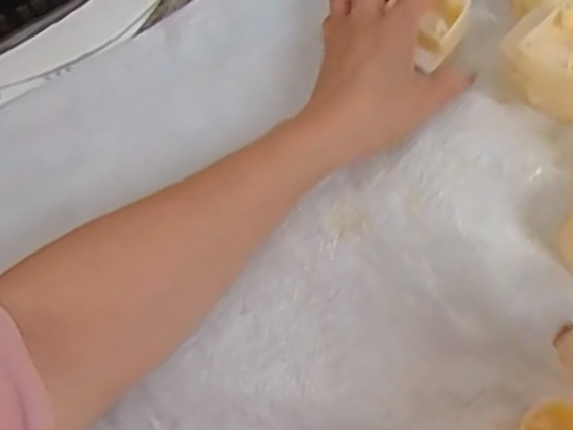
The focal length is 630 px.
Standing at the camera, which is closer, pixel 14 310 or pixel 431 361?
pixel 14 310

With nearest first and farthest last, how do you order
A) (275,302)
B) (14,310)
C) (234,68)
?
1. (14,310)
2. (275,302)
3. (234,68)

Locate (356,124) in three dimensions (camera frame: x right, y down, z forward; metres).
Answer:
(0.041, -0.052, 0.355)

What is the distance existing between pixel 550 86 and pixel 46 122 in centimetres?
31.1

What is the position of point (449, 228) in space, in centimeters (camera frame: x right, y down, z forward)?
(9.9, 0.8, 36.8)

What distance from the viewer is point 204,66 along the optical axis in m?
0.427

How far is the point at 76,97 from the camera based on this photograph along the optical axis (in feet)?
1.392

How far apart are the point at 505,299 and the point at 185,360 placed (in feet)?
0.610

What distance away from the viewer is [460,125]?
38.7cm

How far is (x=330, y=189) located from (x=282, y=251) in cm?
4.9

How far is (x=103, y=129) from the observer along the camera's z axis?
0.418 m

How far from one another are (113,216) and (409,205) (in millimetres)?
167

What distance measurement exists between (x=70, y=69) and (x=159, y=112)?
66 mm

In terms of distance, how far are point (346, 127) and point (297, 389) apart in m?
0.148

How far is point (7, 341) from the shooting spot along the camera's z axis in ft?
0.926

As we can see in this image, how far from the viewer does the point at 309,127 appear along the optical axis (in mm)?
353

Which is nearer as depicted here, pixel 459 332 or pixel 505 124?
pixel 459 332

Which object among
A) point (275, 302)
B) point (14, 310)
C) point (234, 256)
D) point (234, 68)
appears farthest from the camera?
point (234, 68)

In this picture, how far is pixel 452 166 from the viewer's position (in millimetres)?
379

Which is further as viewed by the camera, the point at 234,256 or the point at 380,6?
the point at 380,6

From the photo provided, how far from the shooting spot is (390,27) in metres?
0.362

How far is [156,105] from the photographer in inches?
16.54

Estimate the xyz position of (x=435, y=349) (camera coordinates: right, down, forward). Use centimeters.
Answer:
(8.5, 7.7, 34.9)
